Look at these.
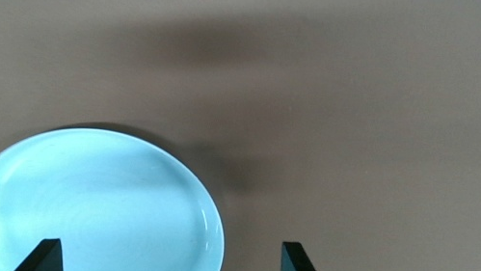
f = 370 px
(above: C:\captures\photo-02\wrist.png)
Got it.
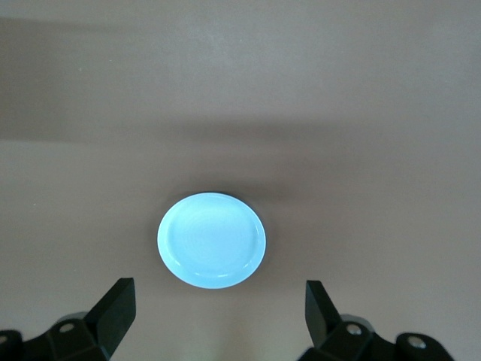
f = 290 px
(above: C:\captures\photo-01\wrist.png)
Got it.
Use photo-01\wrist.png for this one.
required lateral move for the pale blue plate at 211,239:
left
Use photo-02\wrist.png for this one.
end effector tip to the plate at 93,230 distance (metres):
0.146
